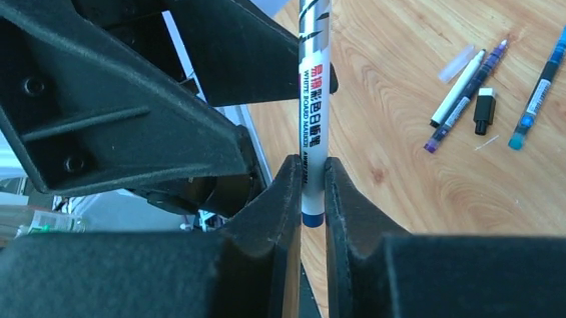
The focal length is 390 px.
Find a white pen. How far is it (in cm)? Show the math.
Pixel: (466, 76)
Endpoints: (432, 125), (484, 49)
Size in pixels = sqrt((484 - 432)**2 + (125 - 49)**2) = 92 px
Actual size ~ 8.4 cm
Depth = focal length * actual size / size in pixels = 390 * 8.4 / 92 = 35.6 cm
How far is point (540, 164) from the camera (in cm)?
29.1
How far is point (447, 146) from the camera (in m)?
0.344
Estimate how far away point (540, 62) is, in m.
0.321
